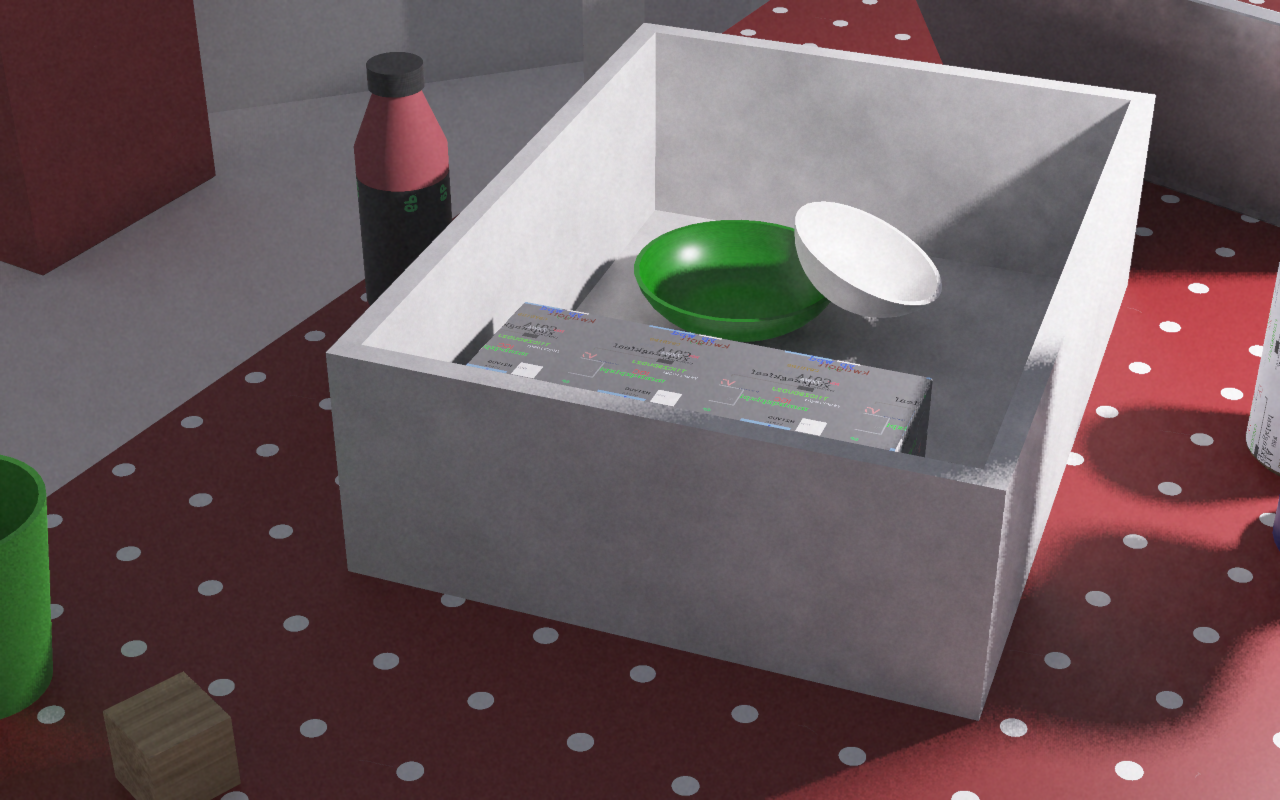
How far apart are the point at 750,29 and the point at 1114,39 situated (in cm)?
39.0

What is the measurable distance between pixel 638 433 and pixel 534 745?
0.138m

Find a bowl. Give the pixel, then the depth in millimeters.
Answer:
[729,280], 1157 millimeters

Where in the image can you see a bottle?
(399,171)

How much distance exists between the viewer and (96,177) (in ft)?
9.794

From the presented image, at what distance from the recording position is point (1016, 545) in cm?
86.2

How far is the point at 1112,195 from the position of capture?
3.282 feet

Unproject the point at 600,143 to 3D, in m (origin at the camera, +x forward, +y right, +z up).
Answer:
(1.124, -0.022, 0.144)

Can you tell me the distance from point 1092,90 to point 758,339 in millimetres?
232

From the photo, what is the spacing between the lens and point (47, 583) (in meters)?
0.848

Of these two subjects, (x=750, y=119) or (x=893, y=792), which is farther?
(x=750, y=119)

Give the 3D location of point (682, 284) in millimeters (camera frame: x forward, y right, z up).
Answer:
(1148, 24, 66)

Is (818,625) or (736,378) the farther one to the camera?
(736,378)

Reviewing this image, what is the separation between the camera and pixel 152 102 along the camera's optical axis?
3.044 m

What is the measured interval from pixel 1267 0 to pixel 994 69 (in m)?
0.376

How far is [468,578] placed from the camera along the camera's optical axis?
915 millimetres

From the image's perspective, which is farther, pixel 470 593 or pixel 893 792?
pixel 470 593

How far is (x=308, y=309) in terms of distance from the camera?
9.407 ft

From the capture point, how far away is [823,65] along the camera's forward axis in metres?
1.151
